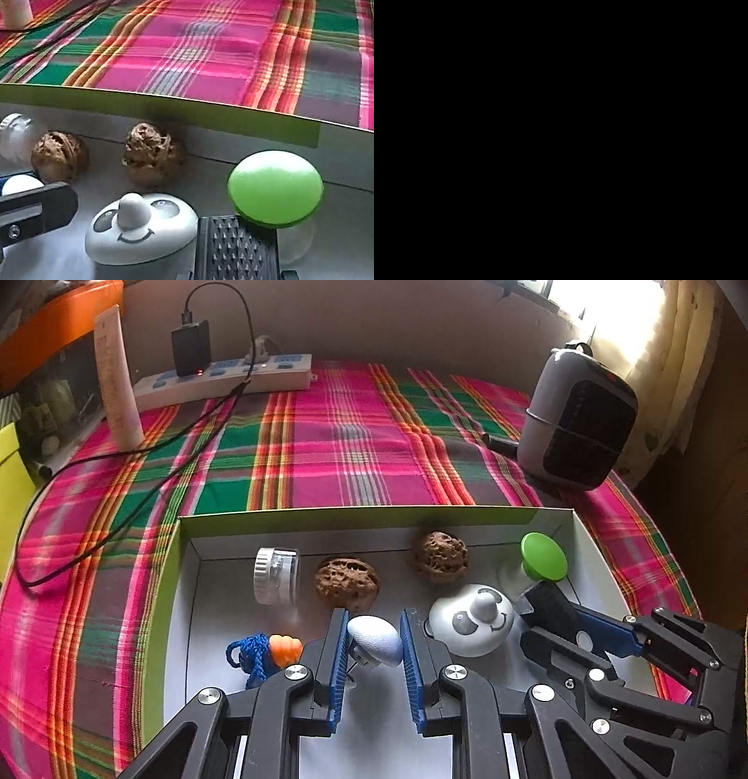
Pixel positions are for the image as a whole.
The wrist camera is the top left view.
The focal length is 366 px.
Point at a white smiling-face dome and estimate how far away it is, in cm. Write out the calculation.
Position in the image: (139, 231)
Endpoints: (141, 195), (141, 263)
Apparent span = 263 − 195 = 68 px
Actual span ≈ 2.4 cm
Depth = focal length × actual span / apparent span = 366 × 2.4 / 68 = 12.9 cm
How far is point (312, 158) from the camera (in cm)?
15.4
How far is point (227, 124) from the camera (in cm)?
15.4
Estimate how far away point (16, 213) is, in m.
0.117
